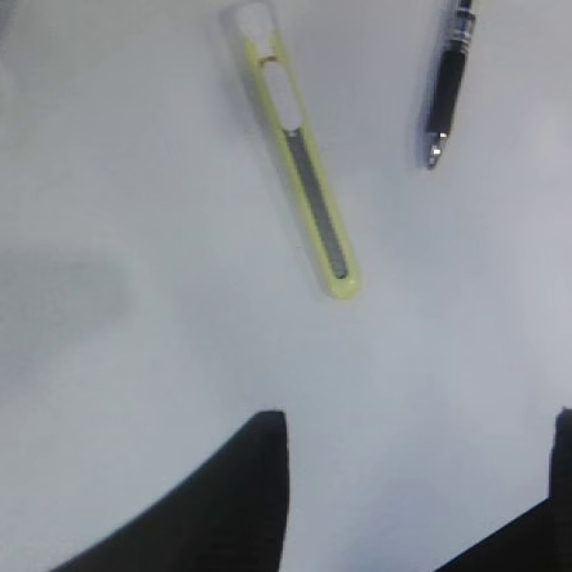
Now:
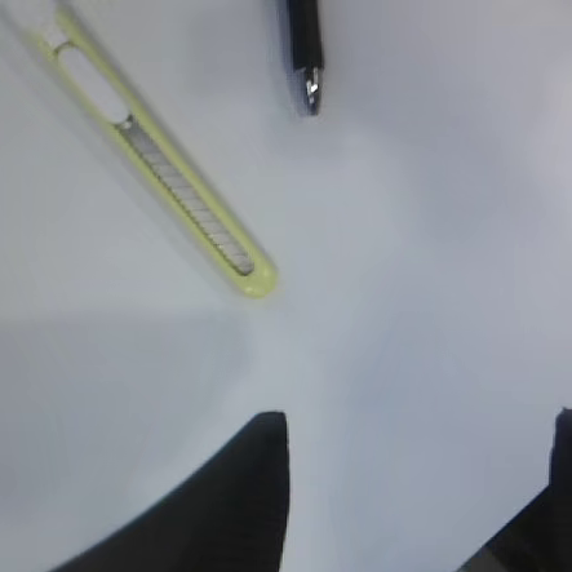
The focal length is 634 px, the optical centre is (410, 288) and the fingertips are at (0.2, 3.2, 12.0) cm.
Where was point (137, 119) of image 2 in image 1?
[302, 132]
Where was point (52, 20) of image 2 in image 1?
[267, 36]
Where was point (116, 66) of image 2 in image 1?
[296, 87]
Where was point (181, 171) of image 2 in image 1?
[319, 182]
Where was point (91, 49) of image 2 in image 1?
[288, 68]
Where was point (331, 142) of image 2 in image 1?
[435, 194]
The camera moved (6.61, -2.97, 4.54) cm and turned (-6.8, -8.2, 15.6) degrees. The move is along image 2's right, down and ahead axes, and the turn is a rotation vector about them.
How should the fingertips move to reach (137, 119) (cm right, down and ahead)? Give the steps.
Match in image 1: (302, 132)
Lens distortion: small
Without the rotation = (302, 132) rotated by (6.8, 8.2, -15.6) degrees = (342, 78)
Shift in x = 342 - 137 = 205 px
Pixels from centre = 342 - 410 = -68 px
Depth = (focal length × move right - pixels from centre × move ahead) / shift = (634 × 6.61 - (-68) × 4.54) / 205 = (4190.74 - (-308.72)) / 205 = 4499.46 / 205 = 21.9 cm
Right of the camera = (x - centre x) × depth / focal length = (137 - 410) × 21.9 / 634 = -9.4 cm
Down from the camera = (y - centre y) × depth / focal length = (119 - 288) × 21.9 / 634 = -5.8 cm
Offset = (right, down, depth) - fingertips = (-9.4, -5.8, 21.9) - (0.2, 3.2, 12.0) = (-9.6, -9.0, 9.9) cm
Between the fingers? no
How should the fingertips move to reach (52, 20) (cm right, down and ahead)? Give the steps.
Match in image 1: (267, 36)
Lens distortion: small
Without the rotation = (267, 36) rotated by (6.8, 8.2, -15.6) degrees = (281, -8)
Shift in x = 281 - 52 = 229 px
Pixels from centre = 281 - 410 = -129 px
Depth = (focal length × move right - pixels from centre × move ahead) / shift = (634 × 6.61 - (-129) × 4.54) / 229 = (4190.74 - (-585.66)) / 229 = 4776.4 / 229 = 20.9 cm
Right of the camera = (x - centre x) × depth / focal length = (52 - 410) × 20.9 / 634 = -11.8 cm
Down from the camera = (y - centre y) × depth / focal length = (20 - 288) × 20.9 / 634 = -8.8 cm
Offset = (right, down, depth) - fingertips = (-11.8, -8.8, 20.9) - (0.2, 3.2, 12.0) = (-12.0, -12.0, 8.9) cm
Between the fingers? no
